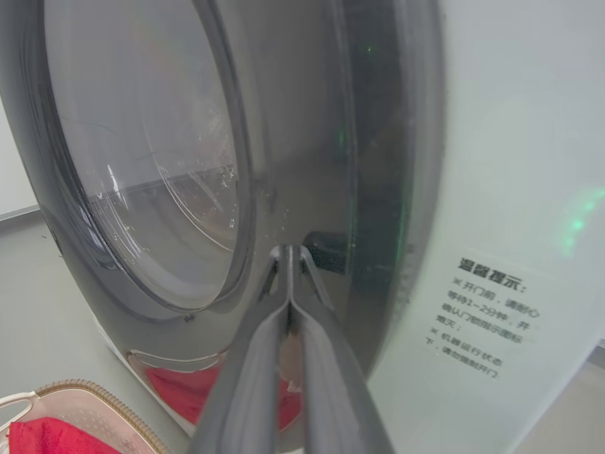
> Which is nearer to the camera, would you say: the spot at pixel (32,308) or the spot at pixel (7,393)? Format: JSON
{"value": "spot at pixel (7,393)"}
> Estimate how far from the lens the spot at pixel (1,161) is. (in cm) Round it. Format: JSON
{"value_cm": 94}
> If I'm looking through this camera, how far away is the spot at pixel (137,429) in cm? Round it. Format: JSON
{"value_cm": 31}
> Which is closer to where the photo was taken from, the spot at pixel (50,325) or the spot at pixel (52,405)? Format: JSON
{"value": "spot at pixel (52,405)"}
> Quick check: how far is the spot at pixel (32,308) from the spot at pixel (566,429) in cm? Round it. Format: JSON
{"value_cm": 110}
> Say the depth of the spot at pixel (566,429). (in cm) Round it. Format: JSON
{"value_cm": 51}
